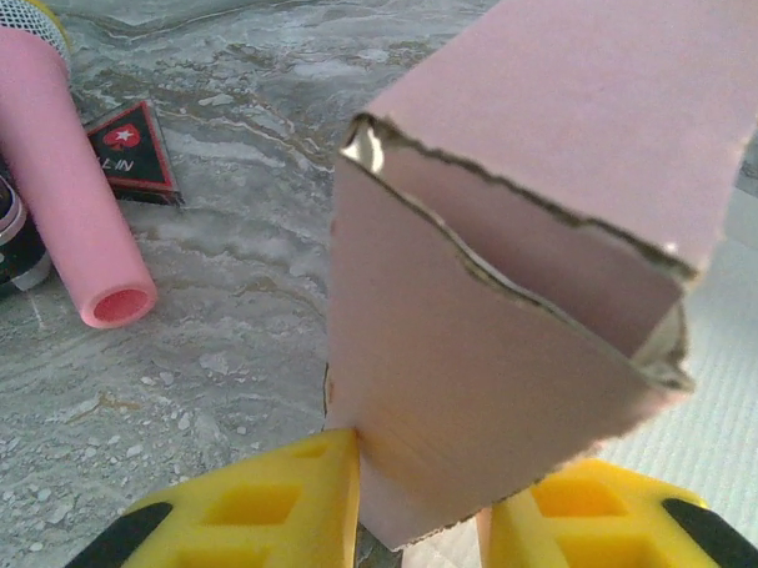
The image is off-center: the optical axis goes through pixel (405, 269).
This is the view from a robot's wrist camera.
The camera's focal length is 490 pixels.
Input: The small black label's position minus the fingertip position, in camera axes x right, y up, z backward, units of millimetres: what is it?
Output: (-121, 86, -115)
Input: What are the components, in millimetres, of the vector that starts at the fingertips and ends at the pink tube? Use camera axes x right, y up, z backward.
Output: (-113, 64, -69)
